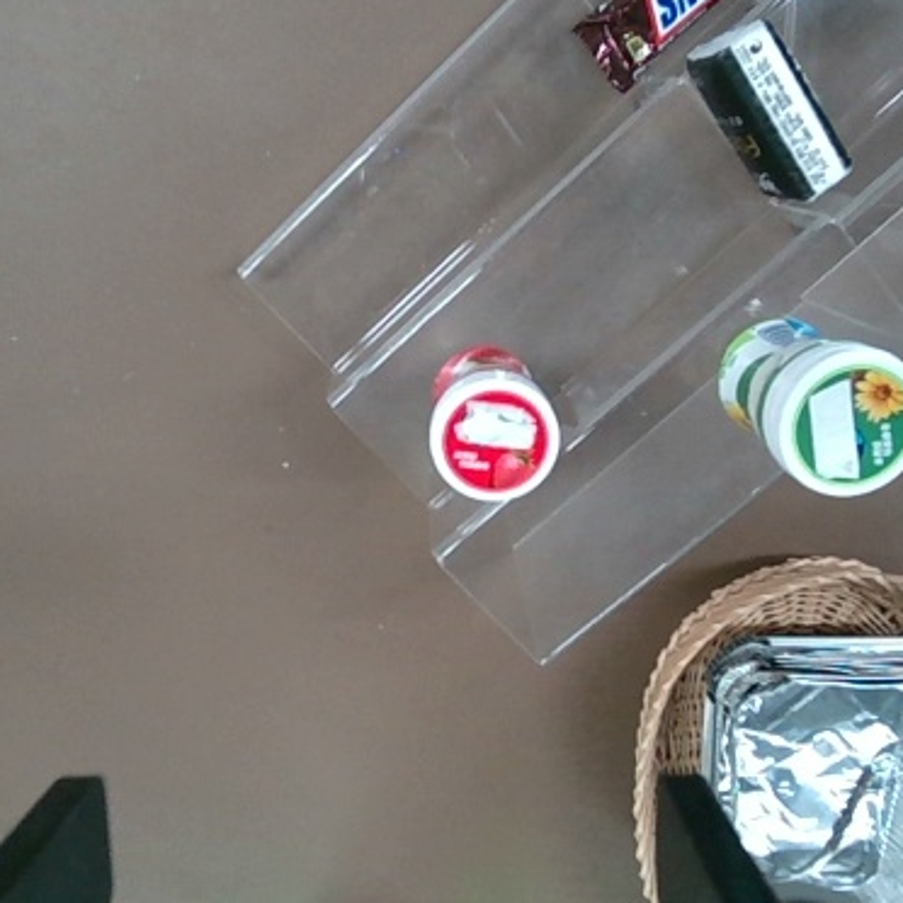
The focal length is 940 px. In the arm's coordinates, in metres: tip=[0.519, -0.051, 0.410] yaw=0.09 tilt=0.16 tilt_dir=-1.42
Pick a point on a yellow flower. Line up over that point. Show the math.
Yellow flower: at (879, 392)
Where the gripper would land: (422, 376)
Error right in the picture ~ 0.165 m
Error up in the picture ~ 0.022 m
Picture right, in the arm's axes = (cos(yaw), sin(yaw)) = (cos(0.09), sin(0.09)) = (0.996, 0.090)
Picture up, in the arm's axes = (-sin(yaw), cos(yaw)) = (-0.090, 0.996)
Move = error right * picture right + error up * picture up = 0.165 * (0.996, 0.090) + 0.022 * (-0.090, 0.996) = (0.162, 0.037) m
Goal = tip + move = (0.519, -0.051) + (0.162, 0.037) = (0.681, -0.014) m
Distance to move = sqrt(0.162**2 + 0.037**2) = 0.166 m
Lined up already (within 0.02 m)? 0.166 >= 0.02, so no
